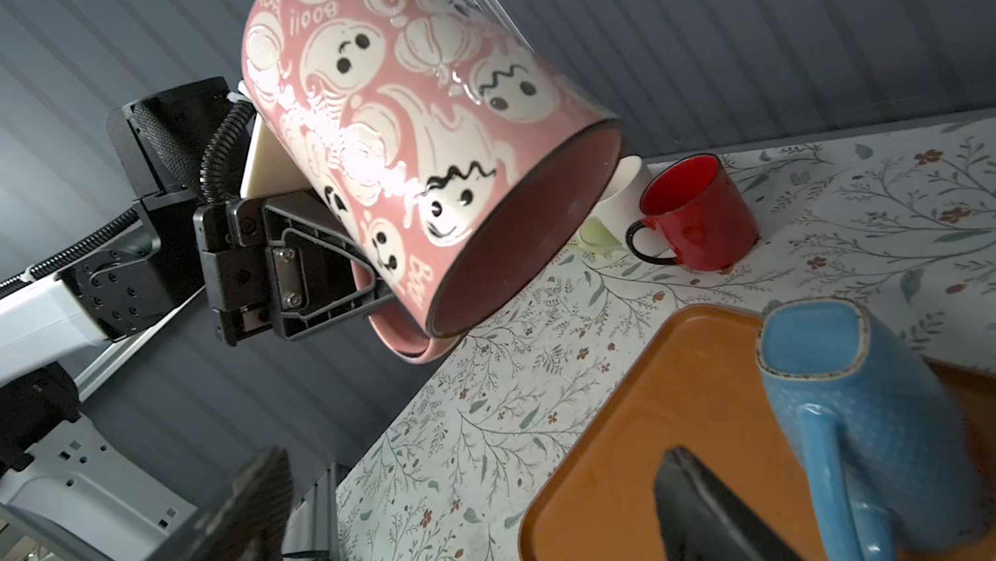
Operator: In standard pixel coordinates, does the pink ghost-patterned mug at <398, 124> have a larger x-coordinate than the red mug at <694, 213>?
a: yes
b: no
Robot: b
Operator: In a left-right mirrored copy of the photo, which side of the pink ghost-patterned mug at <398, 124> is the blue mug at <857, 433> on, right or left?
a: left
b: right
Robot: a
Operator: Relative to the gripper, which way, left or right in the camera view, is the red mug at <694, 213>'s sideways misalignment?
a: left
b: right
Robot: b
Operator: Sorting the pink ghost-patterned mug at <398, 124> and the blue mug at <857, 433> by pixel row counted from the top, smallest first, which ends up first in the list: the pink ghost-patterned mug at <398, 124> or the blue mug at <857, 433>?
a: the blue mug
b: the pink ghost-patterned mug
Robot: b
